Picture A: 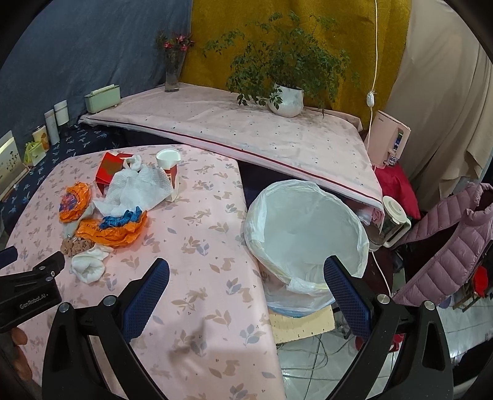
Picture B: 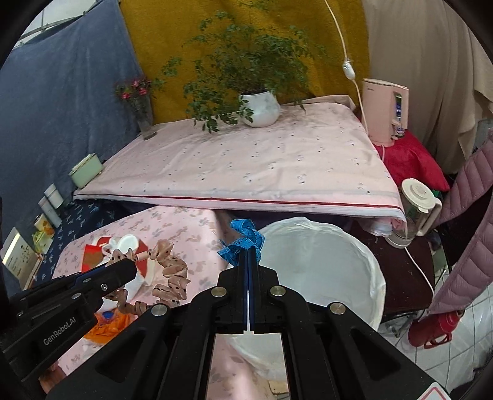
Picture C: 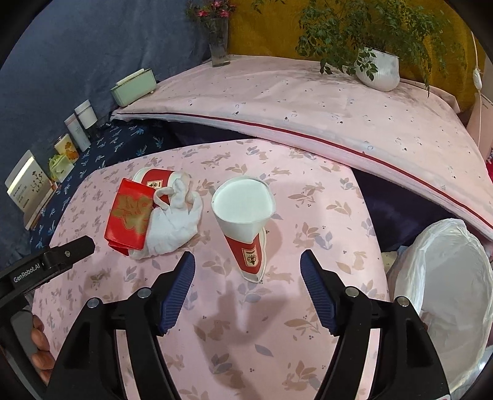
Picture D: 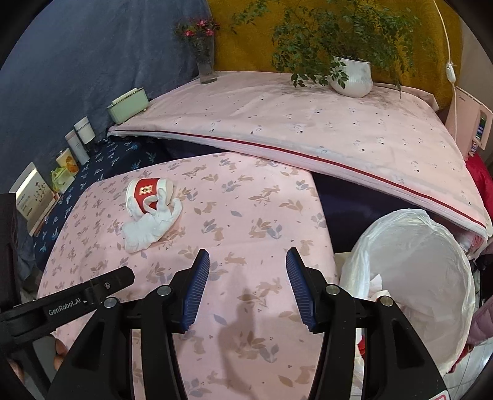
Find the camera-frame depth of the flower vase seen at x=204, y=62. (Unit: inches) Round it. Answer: about 32 in
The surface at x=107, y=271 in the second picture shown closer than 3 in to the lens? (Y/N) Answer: N
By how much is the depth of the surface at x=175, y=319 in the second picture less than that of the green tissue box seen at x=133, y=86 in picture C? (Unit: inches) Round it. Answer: 19 in
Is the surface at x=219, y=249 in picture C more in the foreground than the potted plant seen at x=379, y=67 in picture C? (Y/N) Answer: Y
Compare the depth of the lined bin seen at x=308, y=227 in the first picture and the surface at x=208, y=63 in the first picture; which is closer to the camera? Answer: the lined bin seen at x=308, y=227 in the first picture
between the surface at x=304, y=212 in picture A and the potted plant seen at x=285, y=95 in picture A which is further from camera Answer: the potted plant seen at x=285, y=95 in picture A
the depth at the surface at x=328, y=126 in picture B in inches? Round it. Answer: about 23 in
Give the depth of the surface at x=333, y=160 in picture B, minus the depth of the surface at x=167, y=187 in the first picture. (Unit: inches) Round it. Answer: 4 in
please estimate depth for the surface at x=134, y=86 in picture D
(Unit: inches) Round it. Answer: about 29 in
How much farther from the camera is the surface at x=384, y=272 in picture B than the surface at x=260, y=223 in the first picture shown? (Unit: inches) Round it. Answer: 6 in
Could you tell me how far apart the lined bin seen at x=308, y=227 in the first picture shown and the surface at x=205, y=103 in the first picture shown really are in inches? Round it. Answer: about 28 in
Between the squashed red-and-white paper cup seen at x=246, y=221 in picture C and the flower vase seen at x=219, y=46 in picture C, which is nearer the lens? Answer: the squashed red-and-white paper cup
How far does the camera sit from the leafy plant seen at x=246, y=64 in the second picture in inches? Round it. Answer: about 20 in
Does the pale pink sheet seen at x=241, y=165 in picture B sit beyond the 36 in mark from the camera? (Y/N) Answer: N
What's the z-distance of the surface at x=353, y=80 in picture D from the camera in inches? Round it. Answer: about 17 in
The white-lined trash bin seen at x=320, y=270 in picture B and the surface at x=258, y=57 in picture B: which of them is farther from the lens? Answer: the surface at x=258, y=57 in picture B
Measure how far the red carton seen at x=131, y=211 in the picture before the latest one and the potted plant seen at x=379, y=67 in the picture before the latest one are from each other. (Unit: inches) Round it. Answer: about 27 in
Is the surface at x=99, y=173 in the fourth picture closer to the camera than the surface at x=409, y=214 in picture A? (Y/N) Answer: Y
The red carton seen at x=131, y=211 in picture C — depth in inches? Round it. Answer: about 8 in
